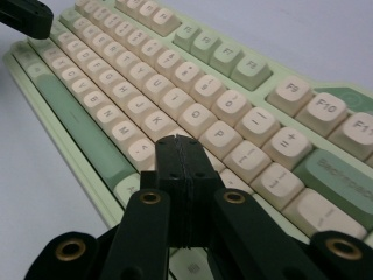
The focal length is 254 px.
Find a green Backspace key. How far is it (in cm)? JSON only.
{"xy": [344, 188], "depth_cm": 10.9}
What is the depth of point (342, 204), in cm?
10.8
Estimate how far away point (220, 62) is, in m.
0.16
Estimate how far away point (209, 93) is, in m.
0.15
